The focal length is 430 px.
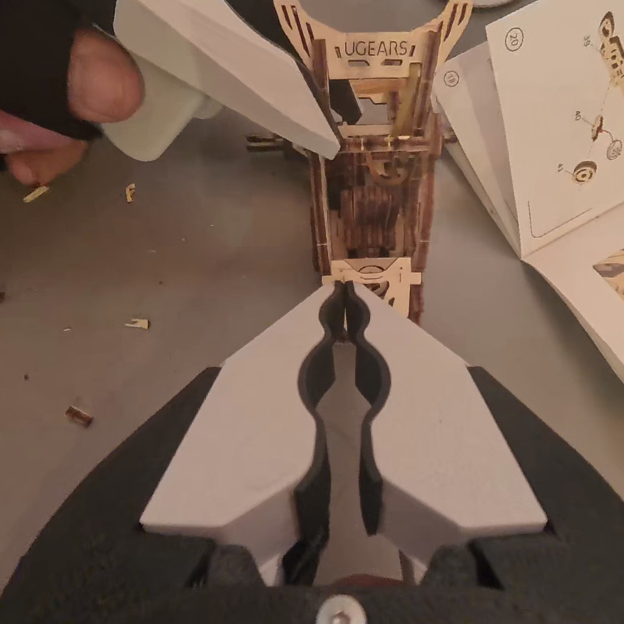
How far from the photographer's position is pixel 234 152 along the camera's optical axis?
0.662 ft

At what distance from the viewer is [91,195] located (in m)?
0.203

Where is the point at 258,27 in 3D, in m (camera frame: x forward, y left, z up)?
(0.147, 0.017, 0.094)

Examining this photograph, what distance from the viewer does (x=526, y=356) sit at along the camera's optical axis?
169mm

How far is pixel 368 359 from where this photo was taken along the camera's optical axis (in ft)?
0.335

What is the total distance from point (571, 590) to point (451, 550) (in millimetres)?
16

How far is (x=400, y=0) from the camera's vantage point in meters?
0.211

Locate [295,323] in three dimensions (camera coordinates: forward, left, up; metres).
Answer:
(0.110, 0.003, -0.003)

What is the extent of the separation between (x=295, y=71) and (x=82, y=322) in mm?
134

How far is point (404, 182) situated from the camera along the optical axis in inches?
5.88

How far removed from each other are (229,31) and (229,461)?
107 millimetres

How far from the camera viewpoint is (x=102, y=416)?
18.0cm

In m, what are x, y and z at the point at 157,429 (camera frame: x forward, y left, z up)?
(0.081, 0.028, -0.022)

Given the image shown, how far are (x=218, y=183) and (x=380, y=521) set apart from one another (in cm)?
16.6

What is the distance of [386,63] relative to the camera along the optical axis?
0.131 meters

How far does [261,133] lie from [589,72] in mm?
132

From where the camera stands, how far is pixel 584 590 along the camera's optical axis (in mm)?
52

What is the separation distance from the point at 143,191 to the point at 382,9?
0.144 meters
